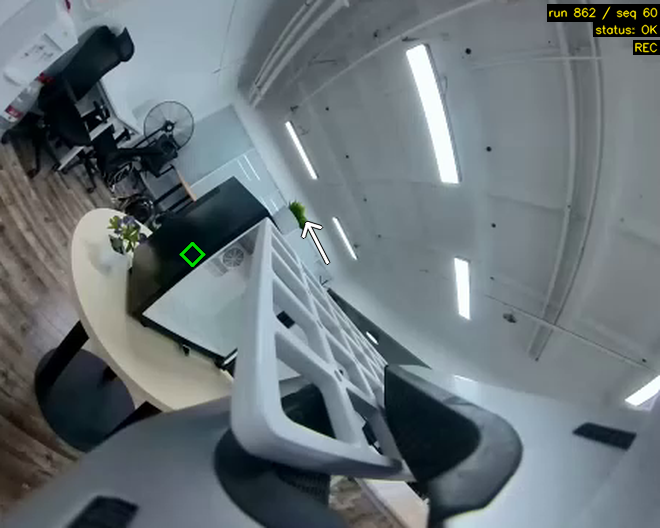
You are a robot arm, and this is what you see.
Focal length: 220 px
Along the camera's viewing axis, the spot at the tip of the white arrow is 2.9 feet out.
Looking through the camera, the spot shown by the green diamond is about 1.8 feet away.
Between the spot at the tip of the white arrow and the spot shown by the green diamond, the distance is 1.5 feet.
